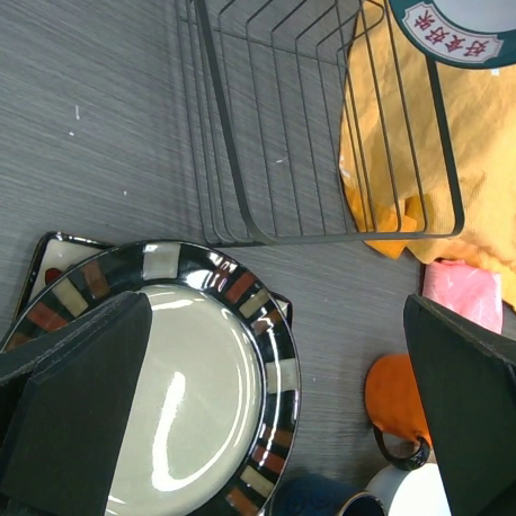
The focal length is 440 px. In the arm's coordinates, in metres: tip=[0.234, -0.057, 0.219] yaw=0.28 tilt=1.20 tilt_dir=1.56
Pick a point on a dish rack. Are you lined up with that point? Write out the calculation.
Dish rack: pixel (264, 39)
Spot straight below the gripper: (98, 327)
Gap right in the image ≈ 0.135 m
Gap up in the image ≈ 0.294 m
Image right, in the arm's axes = (cos(yaw), sin(yaw)) = (cos(0.28), sin(0.28)) = (0.961, 0.276)
Image up, in the arm's axes = (-sin(yaw), cos(yaw)) = (-0.276, 0.961)
Move = gap right × image right + gap up × image up = 0.135 × (0.961, 0.276) + 0.294 × (-0.276, 0.961) = (0.049, 0.320) m
Goal = tip + move = (0.234, -0.057) + (0.049, 0.320) = (0.283, 0.263) m
Distance to move = √(0.049² + 0.320²) = 0.324 m
Lined up (within 0.02 m)? 0.324 ≥ 0.02, so no
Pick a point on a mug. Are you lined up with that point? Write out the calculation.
Mug: pixel (393, 403)
Spot straight below the gripper: (98, 327)
Gap right in the image ≈ 0.271 m
Gap up in the image ≈ -0.067 m
Image right, in the arm's axes = (cos(yaw), sin(yaw)) = (cos(0.28), sin(0.28)) = (0.961, 0.276)
Image up, in the arm's axes = (-sin(yaw), cos(yaw)) = (-0.276, 0.961)
Move = gap right × image right + gap up × image up = 0.271 × (0.961, 0.276) + (-0.067) × (-0.276, 0.961) = (0.279, 0.010) m
Goal = tip + move = (0.234, -0.057) + (0.279, 0.010) = (0.513, -0.047) m
Distance to move = √(0.279² + 0.010²) = 0.279 m
Lined up (within 0.02 m)? 0.279 ≥ 0.02, so no
